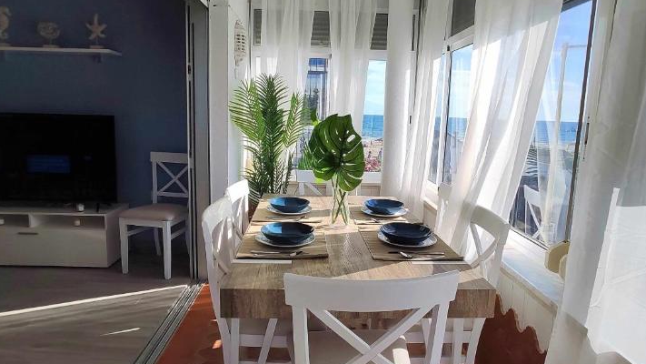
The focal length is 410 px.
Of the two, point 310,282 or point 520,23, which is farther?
point 520,23

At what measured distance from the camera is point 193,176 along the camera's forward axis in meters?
3.05

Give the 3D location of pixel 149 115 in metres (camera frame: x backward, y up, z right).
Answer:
(-3.59, 0.59, -1.52)

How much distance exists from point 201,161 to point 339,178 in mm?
1520

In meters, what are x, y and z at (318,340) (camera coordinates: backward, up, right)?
(-1.52, -0.58, -0.02)

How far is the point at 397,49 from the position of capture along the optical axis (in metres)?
3.64

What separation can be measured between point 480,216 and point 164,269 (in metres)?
2.40

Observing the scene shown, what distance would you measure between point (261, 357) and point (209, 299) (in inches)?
54.5

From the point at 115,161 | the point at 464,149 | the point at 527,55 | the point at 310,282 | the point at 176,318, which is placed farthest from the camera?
the point at 115,161

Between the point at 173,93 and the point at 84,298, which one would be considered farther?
the point at 173,93

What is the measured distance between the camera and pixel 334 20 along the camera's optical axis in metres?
3.83

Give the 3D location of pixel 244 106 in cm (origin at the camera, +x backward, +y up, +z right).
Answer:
(-350, 64, -67)

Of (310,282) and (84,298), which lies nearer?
(310,282)

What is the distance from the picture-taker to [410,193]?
3571 mm

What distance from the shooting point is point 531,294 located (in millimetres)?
1740

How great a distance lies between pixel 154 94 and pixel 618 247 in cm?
347

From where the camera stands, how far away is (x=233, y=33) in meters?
3.18

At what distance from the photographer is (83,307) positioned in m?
2.72

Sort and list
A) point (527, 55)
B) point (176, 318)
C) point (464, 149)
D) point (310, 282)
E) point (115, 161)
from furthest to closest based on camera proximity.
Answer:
point (115, 161) > point (176, 318) > point (464, 149) > point (527, 55) > point (310, 282)

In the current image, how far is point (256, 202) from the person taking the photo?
12.9 feet

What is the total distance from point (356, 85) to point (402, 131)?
64 centimetres

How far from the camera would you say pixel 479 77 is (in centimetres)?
216

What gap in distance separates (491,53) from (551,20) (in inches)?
17.1
